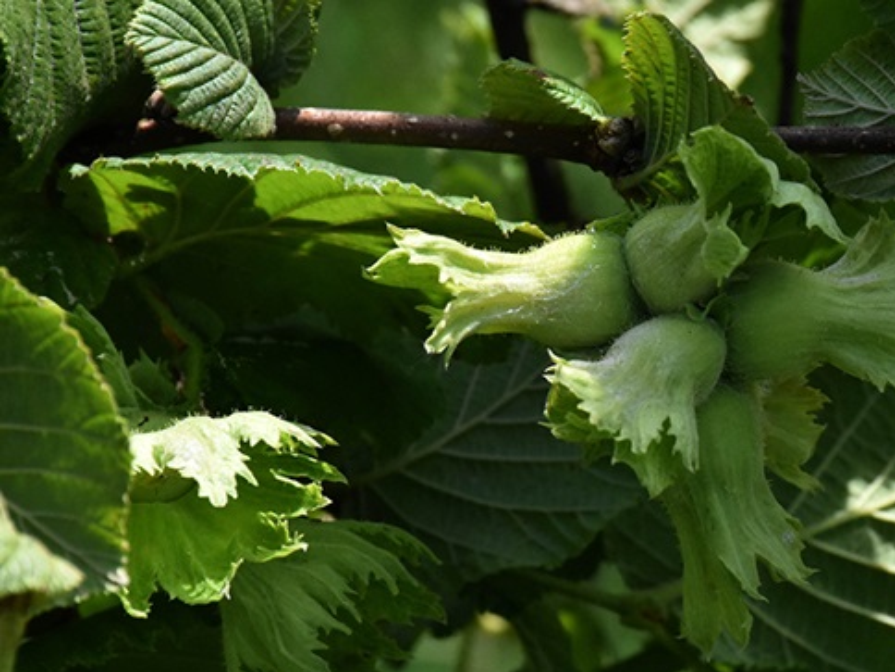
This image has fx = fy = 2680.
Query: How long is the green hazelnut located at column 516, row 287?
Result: 0.036 m.
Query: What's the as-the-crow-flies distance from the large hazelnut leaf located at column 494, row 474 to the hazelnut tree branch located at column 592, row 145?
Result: 0.096 m.
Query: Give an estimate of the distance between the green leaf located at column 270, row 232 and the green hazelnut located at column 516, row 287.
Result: 0.067 m.
